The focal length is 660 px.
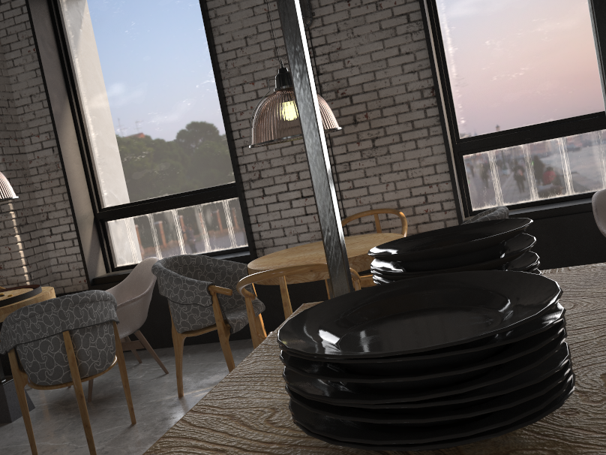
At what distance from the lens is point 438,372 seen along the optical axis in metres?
0.60

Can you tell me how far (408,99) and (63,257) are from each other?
10.9ft

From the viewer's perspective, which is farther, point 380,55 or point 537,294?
point 380,55

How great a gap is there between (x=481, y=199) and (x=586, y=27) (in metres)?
1.40

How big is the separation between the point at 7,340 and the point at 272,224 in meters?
2.33

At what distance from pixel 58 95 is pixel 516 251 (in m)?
5.45

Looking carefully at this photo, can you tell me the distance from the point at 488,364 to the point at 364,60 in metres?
4.53

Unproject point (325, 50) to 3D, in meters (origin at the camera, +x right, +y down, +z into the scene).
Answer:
(0.17, -1.33, 4.98)

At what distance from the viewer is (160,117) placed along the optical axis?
18.9 ft

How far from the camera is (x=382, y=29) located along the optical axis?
4.84 m

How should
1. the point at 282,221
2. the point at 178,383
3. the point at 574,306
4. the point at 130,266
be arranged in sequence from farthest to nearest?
the point at 130,266, the point at 282,221, the point at 178,383, the point at 574,306

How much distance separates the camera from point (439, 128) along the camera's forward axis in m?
4.84

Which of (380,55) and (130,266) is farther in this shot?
(130,266)

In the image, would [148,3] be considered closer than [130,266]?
Yes

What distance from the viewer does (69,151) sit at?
5.76 metres

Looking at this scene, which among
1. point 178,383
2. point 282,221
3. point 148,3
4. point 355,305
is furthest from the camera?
point 148,3

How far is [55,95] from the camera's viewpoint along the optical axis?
5.70 metres

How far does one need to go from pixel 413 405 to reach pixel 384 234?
11.6 feet

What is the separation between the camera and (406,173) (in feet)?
16.2

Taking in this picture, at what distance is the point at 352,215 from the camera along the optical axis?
4884 mm

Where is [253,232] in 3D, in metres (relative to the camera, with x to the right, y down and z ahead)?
(-0.40, 0.04, 5.36)

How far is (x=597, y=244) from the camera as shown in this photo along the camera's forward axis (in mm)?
4633

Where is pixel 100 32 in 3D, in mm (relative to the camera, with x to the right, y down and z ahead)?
(-1798, -1725, 5792)
